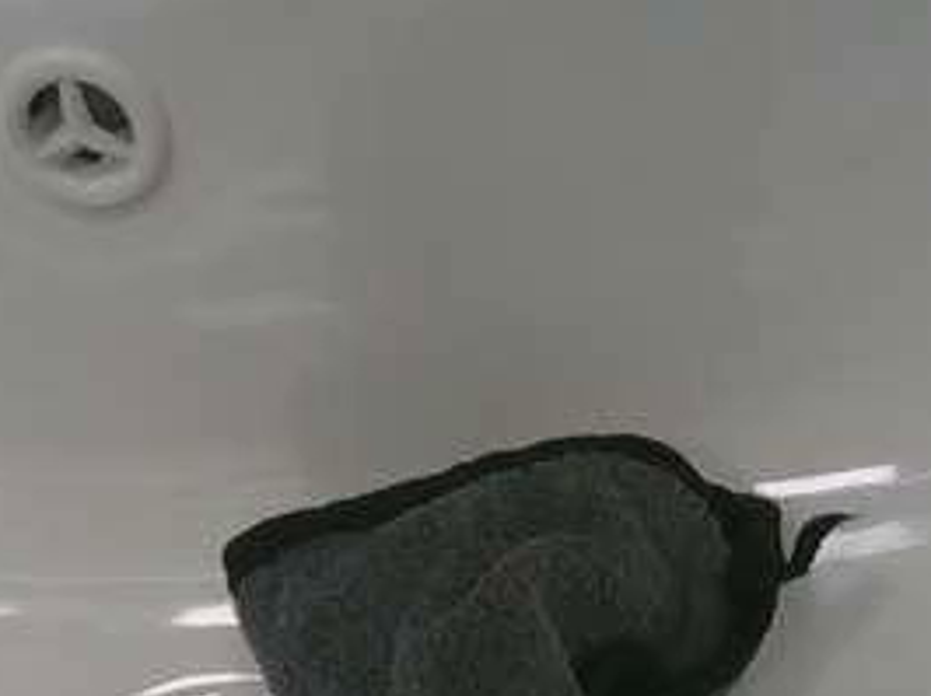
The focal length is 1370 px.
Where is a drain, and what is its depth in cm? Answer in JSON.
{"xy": [85, 127], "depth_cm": 22.0}
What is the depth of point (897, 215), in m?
0.209
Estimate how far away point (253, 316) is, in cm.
23.9
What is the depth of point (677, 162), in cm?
21.2
